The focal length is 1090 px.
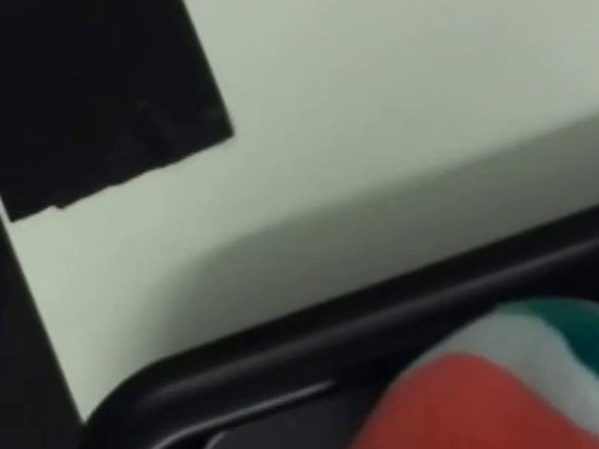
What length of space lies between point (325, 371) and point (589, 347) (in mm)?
55

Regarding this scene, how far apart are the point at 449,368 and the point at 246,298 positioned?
75 mm

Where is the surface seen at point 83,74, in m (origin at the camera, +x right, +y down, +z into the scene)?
(-0.042, -0.029, 0.226)

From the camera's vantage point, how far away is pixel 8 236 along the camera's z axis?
0.762ft

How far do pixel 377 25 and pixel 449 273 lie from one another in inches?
2.12

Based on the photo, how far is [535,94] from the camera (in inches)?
8.04

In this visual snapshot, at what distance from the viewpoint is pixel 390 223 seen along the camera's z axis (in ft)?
0.695

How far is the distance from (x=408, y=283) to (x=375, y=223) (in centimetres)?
2.8

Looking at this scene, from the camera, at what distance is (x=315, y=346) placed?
18.8 centimetres

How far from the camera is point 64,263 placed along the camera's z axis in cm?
22.9

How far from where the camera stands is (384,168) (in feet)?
0.695

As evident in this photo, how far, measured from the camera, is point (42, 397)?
23.2cm

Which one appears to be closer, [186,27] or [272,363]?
[272,363]

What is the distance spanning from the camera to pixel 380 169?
0.696 feet

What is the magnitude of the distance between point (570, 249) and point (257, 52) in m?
0.075

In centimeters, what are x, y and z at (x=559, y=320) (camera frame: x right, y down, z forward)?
(3.7, 1.4, 15.2)

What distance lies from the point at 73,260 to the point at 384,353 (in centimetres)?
7.5

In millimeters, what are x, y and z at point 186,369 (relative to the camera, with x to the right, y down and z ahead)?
(-20, 26, 194)

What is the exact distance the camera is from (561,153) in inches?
8.01
